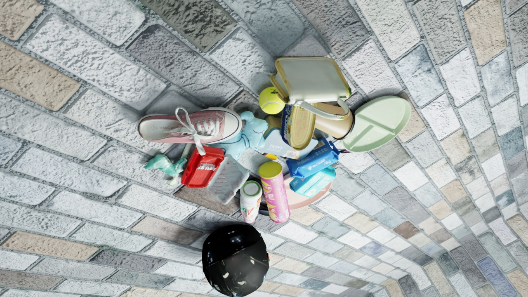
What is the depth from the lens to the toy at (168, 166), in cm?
97.3
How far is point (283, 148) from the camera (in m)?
0.995
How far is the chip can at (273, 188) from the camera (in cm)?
117.3
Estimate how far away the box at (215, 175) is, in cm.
99.4
